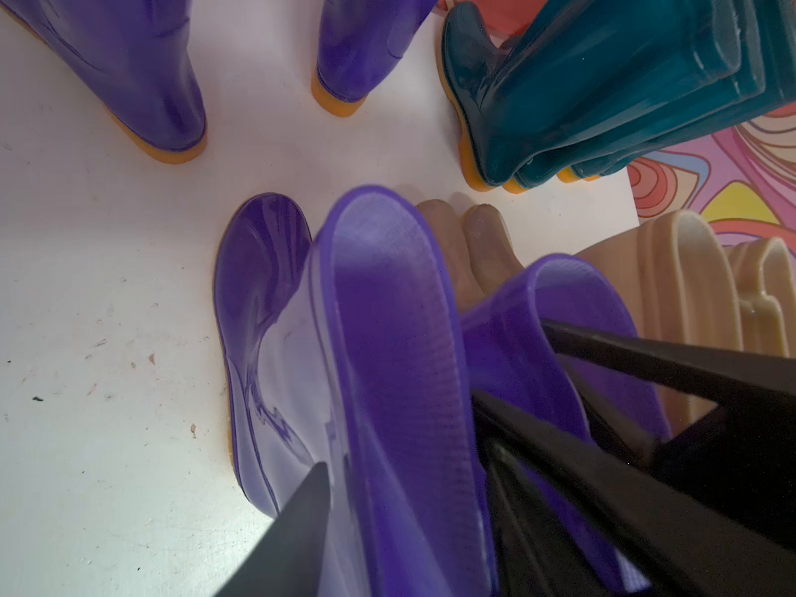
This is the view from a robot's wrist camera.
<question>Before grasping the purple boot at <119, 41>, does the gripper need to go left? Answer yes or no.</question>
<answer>Yes.</answer>
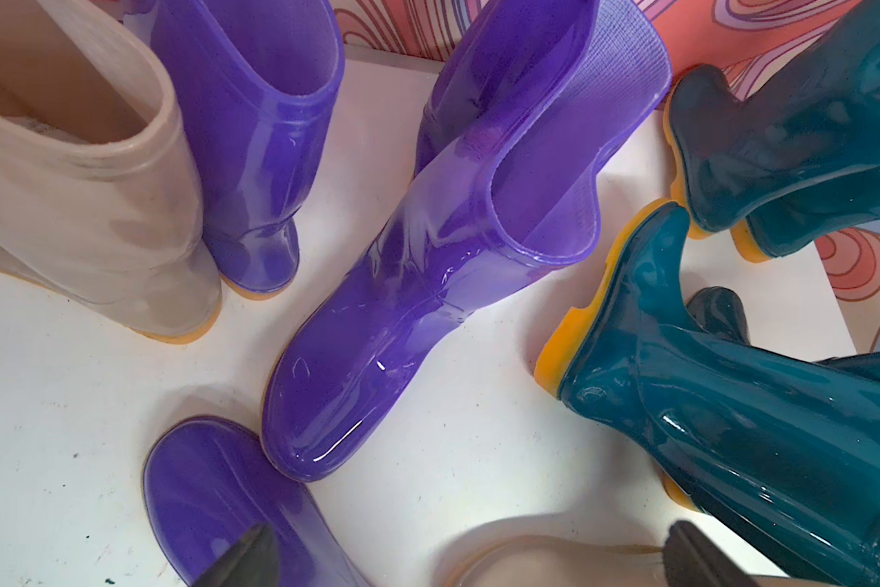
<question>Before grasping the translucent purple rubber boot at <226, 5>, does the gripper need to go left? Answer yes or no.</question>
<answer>Yes.</answer>
